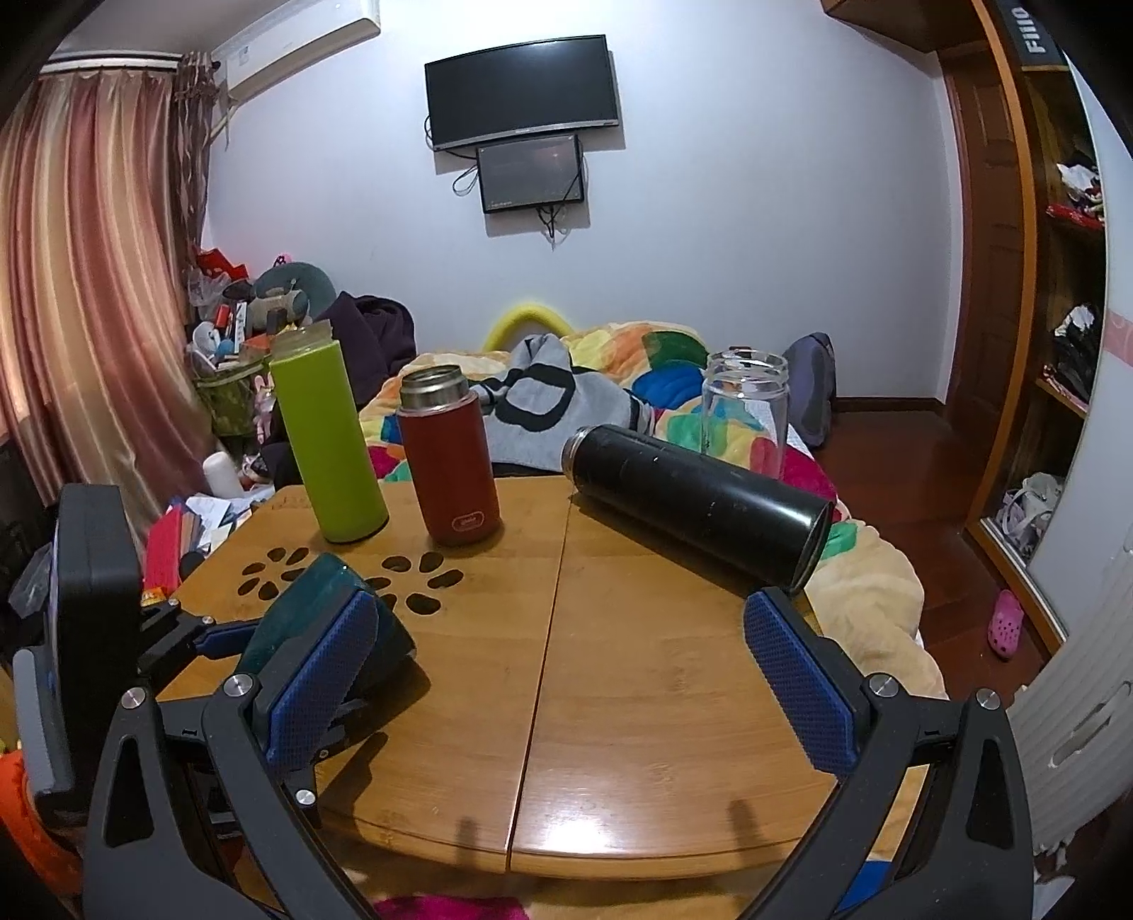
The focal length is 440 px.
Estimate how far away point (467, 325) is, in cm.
181.4
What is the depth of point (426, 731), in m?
0.18
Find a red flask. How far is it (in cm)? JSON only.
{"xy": [449, 452], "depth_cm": 29.1}
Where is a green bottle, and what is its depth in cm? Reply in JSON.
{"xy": [325, 439], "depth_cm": 30.7}
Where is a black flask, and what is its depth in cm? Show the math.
Location: (696, 506)
Endpoints: (677, 540), (710, 457)
Size in the image = sqrt((710 - 677)**2 + (540 - 457)**2) = 89 px
Actual size ~ 5.8 cm
Depth = focal length * actual size / size in the image = 440 * 5.8 / 89 = 28.7 cm
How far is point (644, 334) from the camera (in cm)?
96.4
